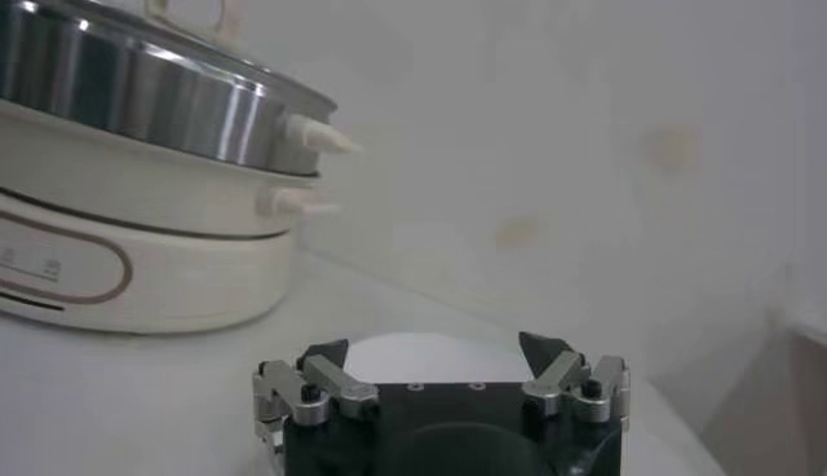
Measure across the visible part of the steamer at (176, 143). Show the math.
Actual size ≈ 22.2 cm
Edge pixels: (176, 26), (176, 333)
Size in the image = 333 - 26 = 307 px
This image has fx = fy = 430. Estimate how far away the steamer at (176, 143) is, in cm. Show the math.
Depth = focal length * actual size / size in the image = 430 * 22.2 / 307 = 31.1 cm
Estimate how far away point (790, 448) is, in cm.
61.1
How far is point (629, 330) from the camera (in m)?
0.629
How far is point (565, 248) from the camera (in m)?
0.627
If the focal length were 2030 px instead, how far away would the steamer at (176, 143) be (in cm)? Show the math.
Depth = focal length * actual size / size in the image = 2030 * 22.2 / 307 = 146.8 cm
